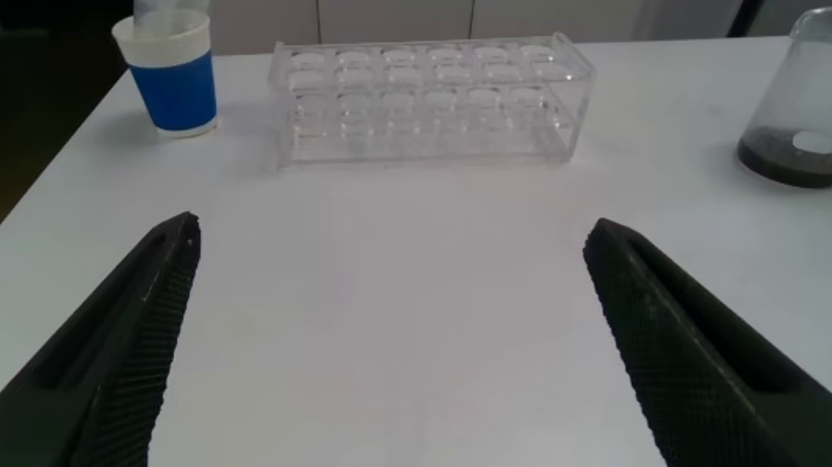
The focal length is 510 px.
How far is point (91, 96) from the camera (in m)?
2.31
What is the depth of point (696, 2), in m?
1.18
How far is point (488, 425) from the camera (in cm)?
24.1
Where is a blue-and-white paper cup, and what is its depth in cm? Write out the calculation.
Position in the image: (168, 61)
Endpoints: (134, 79), (212, 72)
Size in pixels = √((212 − 134)² + (79 − 72)²) = 78 px
True size ≈ 6.4 cm
Depth = focal length × true size / size in pixels = 510 × 6.4 / 78 = 41.8 cm
